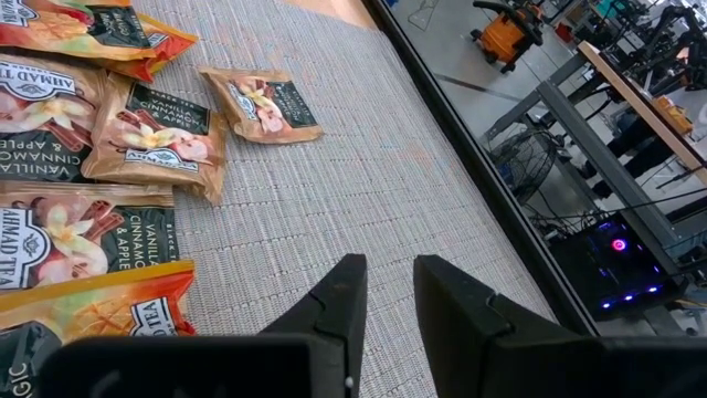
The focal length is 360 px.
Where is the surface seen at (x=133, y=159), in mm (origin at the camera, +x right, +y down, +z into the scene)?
(-107, -20, 170)

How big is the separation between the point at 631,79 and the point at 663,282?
1.161m

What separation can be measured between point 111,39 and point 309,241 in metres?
0.159

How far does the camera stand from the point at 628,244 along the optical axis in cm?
197.2

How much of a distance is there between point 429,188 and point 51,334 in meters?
0.263

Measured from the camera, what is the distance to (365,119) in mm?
319

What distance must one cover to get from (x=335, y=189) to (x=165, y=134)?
0.110m

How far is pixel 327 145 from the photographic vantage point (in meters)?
0.273

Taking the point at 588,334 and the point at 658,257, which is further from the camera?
the point at 658,257

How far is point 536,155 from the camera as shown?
5.958 ft

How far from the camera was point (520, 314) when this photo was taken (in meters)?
0.066

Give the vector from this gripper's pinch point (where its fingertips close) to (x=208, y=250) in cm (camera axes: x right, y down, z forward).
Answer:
(-8.4, 0.6, 6.9)

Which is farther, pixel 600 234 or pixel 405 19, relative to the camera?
pixel 405 19

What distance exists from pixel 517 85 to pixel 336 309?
161.28 inches

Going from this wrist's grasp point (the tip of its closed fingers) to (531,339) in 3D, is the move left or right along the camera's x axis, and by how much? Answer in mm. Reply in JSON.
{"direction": "right", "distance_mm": 18}

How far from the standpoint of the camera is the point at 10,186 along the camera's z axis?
140mm

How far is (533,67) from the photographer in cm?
396.7

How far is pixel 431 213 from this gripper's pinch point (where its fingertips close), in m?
0.195

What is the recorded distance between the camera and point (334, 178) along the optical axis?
0.258 m

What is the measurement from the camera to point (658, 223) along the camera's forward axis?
1940mm

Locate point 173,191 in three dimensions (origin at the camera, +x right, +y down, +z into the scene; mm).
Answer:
(-94, -5, 185)

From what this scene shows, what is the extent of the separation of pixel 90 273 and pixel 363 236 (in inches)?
5.95

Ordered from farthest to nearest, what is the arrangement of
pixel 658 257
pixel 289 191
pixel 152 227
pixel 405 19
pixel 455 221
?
pixel 405 19 → pixel 658 257 → pixel 455 221 → pixel 289 191 → pixel 152 227

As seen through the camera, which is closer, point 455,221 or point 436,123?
point 455,221

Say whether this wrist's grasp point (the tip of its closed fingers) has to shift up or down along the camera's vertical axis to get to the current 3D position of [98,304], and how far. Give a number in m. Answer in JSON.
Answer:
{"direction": "down", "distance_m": 0.019}

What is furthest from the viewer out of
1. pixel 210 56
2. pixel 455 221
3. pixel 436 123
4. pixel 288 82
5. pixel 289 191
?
pixel 436 123

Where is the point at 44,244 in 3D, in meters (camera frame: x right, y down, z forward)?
(-0.118, 0.017, 0.135)
